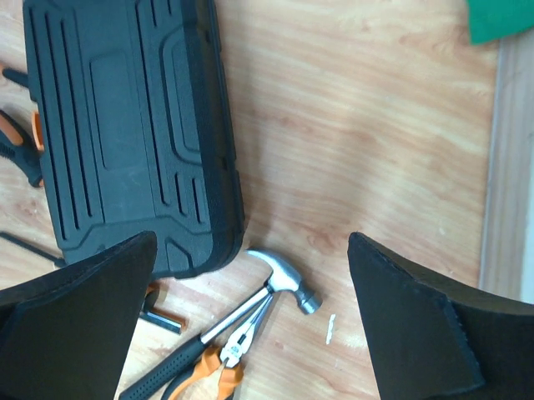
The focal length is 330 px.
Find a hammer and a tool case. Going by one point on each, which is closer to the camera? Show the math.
Hammer: at (284, 279), depth ~ 26.4 cm
Tool case: at (127, 83), depth ~ 22.6 cm
Comparison: 22.6 < 26.4
Closer to the camera: tool case
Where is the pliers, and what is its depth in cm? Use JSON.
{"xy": [229, 356], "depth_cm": 27.3}
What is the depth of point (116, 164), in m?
0.232
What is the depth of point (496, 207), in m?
0.231
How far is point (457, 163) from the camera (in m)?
0.249
